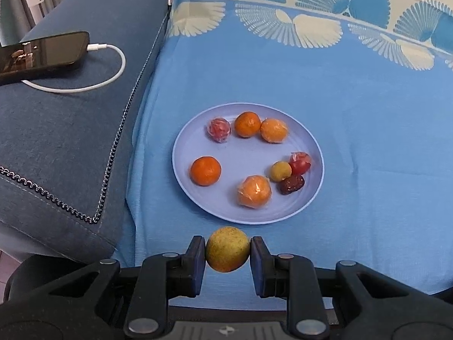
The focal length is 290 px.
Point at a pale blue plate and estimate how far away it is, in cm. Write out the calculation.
Location: (240, 157)
Edge pixels: (172, 163), (323, 163)
Apparent size = 323 − 172 = 151 px
Physical size ≈ 19.8 cm
Distance from the camera = focal length × physical size ÷ apparent size = 290 × 19.8 ÷ 151 = 38.0 cm
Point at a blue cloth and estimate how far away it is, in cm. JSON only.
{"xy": [408, 141], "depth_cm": 43.1}
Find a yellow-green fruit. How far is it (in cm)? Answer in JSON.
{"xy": [228, 248], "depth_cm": 13.4}
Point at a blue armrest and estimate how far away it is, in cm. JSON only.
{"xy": [31, 167], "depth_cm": 20.6}
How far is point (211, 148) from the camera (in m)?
0.393
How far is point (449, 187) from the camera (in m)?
0.379
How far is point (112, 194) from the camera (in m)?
0.301
